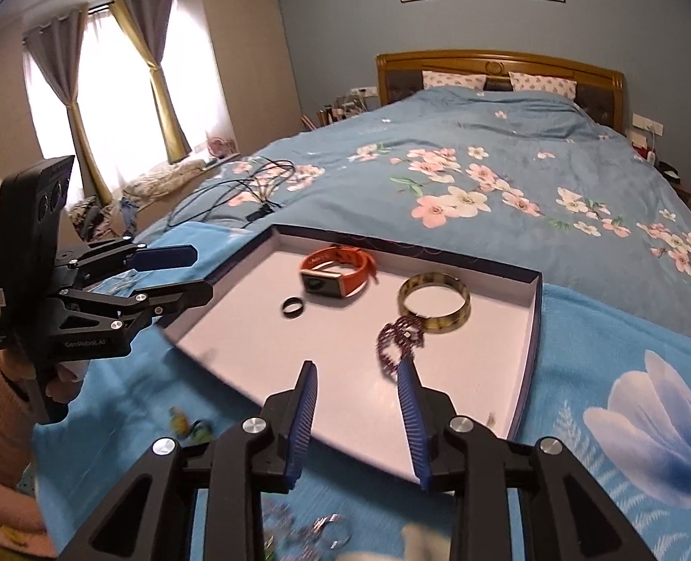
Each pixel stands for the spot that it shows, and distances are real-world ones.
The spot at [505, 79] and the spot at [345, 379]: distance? 207.9cm.
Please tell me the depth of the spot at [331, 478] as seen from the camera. 15.2cm.
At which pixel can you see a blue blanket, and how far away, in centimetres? [602, 348], 17.0cm
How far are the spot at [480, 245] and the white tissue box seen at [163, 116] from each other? There isn't a white tissue box in this view.
